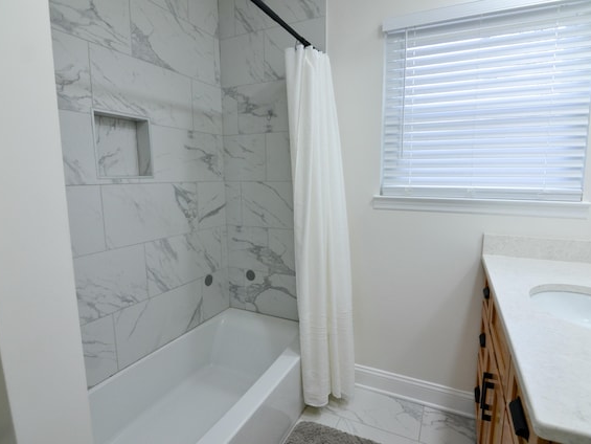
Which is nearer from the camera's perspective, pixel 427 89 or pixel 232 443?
pixel 232 443

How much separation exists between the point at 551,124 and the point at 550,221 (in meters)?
0.44

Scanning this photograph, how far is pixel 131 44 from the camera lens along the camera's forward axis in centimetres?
158

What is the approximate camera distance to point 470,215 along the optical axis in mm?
1578

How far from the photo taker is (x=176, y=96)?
183 centimetres

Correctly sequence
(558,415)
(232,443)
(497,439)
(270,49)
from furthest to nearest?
(270,49), (232,443), (497,439), (558,415)

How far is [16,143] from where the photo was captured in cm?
59

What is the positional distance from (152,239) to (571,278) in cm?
194

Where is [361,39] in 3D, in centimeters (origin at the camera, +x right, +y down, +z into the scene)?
(36, -99, 170)

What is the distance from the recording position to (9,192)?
582 millimetres

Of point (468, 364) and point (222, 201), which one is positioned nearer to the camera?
point (468, 364)

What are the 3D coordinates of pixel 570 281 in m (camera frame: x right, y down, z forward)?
(1.05, 0.23, 1.17)

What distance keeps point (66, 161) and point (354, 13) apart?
1.59 metres

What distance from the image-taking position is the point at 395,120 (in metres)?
1.71

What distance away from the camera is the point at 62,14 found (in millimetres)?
1297

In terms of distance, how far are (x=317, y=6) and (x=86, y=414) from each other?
2.04m

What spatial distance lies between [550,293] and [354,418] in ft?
3.89

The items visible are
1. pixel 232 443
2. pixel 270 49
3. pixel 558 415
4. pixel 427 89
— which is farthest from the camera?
pixel 270 49

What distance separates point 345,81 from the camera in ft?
5.79

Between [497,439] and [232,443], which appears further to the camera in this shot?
[232,443]

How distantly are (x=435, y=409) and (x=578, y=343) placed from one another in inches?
51.1

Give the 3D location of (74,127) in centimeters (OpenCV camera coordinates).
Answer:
(-94, -40, 137)

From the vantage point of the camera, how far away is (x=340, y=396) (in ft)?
5.85
